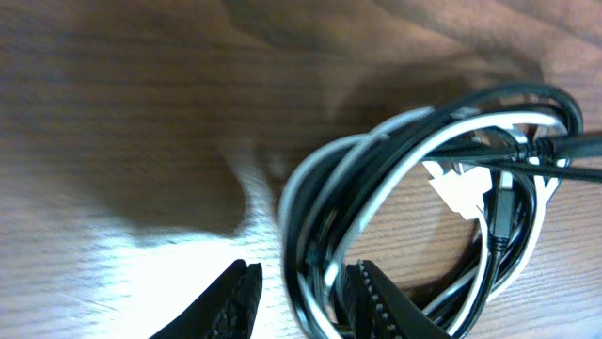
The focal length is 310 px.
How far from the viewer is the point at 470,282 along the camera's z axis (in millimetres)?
151

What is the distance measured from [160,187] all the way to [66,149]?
0.03m

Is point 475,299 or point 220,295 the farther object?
point 475,299

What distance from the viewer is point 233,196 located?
0.10 meters

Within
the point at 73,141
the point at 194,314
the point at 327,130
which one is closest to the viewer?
the point at 194,314

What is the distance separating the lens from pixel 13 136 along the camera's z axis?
7.8 centimetres

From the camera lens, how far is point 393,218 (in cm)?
13.0

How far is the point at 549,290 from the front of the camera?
0.20 metres

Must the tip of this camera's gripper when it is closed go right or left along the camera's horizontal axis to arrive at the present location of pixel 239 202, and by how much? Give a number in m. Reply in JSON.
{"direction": "left", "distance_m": 0.021}

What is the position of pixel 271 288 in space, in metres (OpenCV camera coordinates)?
(-0.013, 0.047, 0.121)

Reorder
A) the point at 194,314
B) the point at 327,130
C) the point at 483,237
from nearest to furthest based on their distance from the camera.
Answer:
the point at 194,314
the point at 327,130
the point at 483,237

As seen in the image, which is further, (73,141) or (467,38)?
(467,38)

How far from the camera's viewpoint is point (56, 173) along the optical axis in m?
0.08

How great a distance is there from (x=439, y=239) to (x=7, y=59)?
0.541 ft

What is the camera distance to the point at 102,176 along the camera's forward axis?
0.09 metres

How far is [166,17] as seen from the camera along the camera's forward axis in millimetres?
80

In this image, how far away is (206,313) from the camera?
6.3 cm

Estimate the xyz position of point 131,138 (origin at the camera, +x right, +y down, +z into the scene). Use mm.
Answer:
(-49, -9, 87)

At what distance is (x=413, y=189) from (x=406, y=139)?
0.130 ft

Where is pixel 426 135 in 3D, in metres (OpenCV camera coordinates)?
(0.039, -0.011, 0.097)

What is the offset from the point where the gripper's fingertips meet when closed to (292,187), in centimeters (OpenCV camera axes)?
(-0.3, -2.8, 1.0)

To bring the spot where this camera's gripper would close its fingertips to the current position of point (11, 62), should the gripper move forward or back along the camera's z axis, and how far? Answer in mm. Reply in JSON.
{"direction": "back", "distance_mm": 22}

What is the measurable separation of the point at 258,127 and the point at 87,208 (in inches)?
2.21

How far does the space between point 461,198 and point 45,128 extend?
14.7cm

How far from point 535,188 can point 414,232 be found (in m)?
0.05

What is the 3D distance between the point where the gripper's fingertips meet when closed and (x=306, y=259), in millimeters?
10

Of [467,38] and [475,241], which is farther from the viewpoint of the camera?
[475,241]
